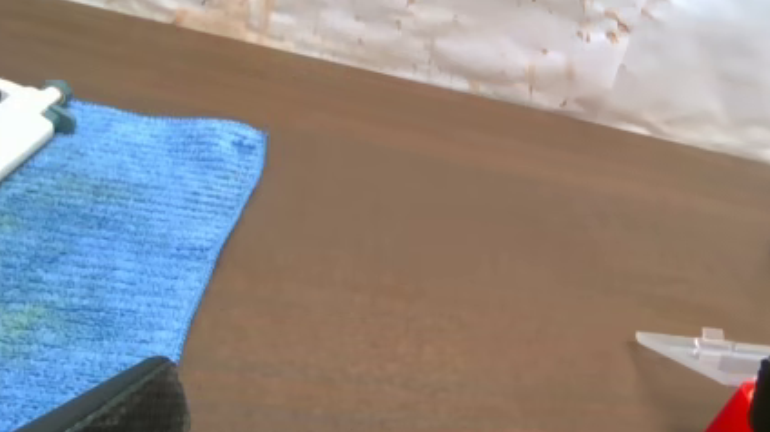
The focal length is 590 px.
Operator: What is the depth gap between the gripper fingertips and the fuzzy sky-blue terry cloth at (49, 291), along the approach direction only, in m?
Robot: 0.141 meters along the approach axis.
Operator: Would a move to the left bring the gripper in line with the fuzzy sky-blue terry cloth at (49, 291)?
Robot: Yes.
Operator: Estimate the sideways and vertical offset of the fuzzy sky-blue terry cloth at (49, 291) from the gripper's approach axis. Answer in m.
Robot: Shift 0.203 meters to the left and 0.099 meters down.
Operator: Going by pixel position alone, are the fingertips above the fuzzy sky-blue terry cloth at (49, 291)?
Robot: No.
